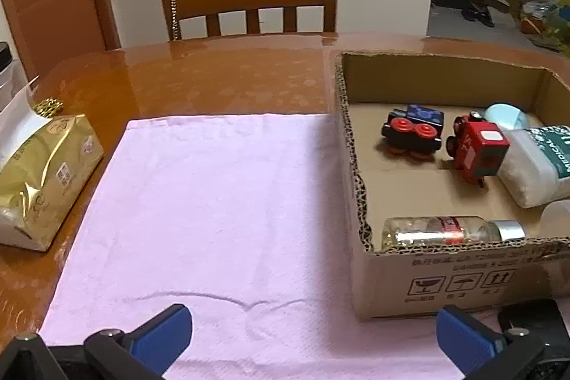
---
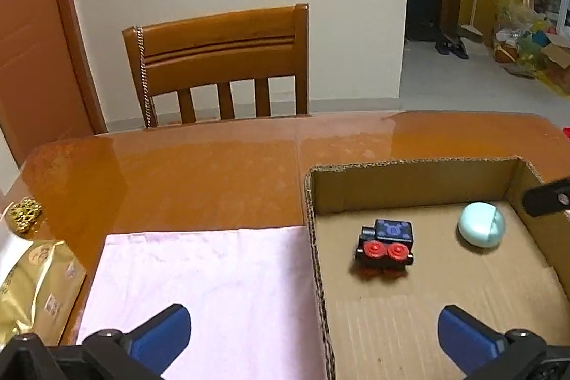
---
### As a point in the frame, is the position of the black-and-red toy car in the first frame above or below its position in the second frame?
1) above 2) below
1

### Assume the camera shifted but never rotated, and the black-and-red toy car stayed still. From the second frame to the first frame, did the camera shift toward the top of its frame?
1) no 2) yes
1

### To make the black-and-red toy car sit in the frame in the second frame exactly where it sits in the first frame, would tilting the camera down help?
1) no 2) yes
2

